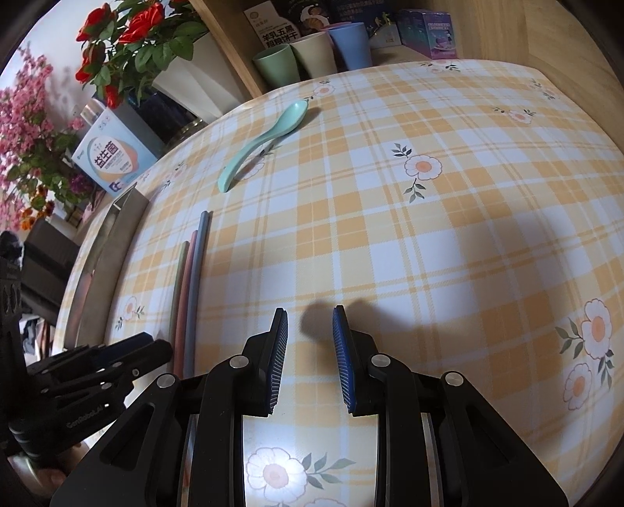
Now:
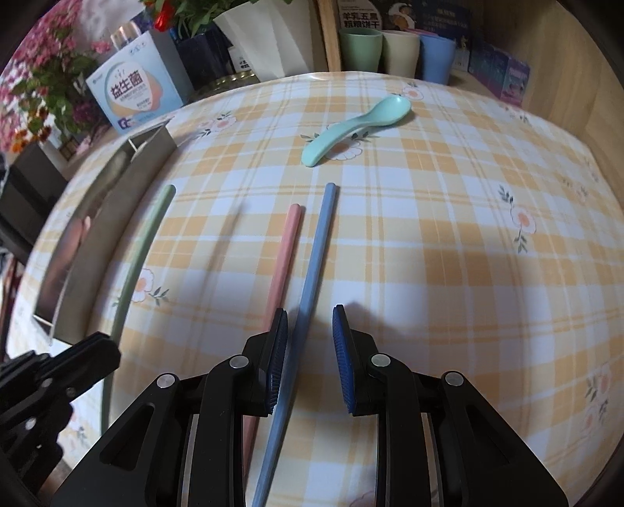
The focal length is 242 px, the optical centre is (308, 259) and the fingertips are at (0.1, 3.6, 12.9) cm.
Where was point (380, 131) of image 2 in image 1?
[283, 139]
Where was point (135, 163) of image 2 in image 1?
[117, 223]
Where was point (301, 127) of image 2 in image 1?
[226, 160]
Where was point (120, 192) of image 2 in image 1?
[111, 247]
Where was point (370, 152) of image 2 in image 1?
[270, 162]
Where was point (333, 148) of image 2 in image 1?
[242, 170]
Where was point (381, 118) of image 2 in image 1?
[281, 129]
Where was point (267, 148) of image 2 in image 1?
[202, 186]
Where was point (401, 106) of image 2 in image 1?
[298, 110]
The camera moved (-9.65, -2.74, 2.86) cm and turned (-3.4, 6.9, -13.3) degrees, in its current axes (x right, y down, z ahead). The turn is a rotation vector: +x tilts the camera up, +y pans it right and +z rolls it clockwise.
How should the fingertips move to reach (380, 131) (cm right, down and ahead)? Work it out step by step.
Match in image 1: (283, 139)
Lens distortion: too large to triangulate
Depth ≈ 21.1 cm
Right of the camera ≈ 7.3 cm
Down from the camera ≈ -12.9 cm
From the fingertips = (right, down, depth) − fingertips = (7.3, -12.9, 21.1) − (0.1, 3.6, 12.9) = (7.2, -16.5, 8.2) cm
Between the fingers? no
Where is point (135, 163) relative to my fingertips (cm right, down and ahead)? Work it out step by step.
Match in image 1: (117, 223)
Lens distortion: too large to triangulate
Depth ≈ 19.7 cm
Right of the camera ≈ -18.8 cm
Down from the camera ≈ -10.4 cm
From the fingertips = (right, down, depth) − fingertips = (-18.8, -10.4, 19.7) − (0.1, 3.6, 12.9) = (-18.9, -14.0, 6.8) cm
Between the fingers? no
